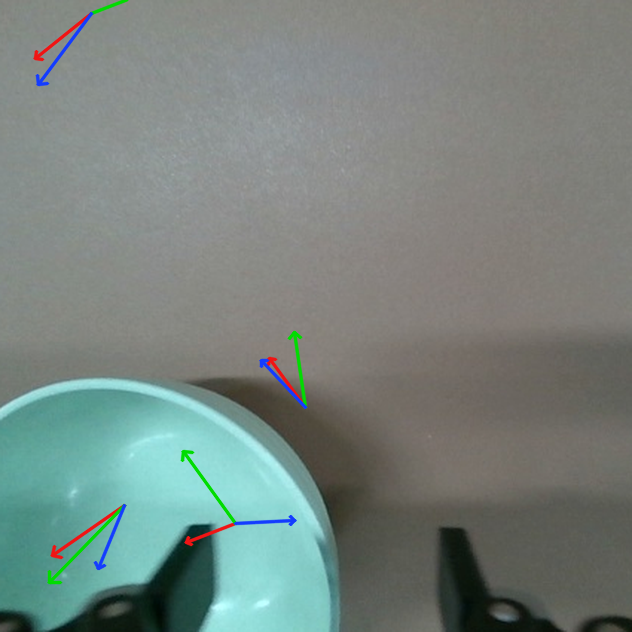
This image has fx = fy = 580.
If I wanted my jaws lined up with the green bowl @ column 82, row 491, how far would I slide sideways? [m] Left by 0.095 metres
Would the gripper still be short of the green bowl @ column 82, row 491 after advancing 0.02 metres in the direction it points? Yes
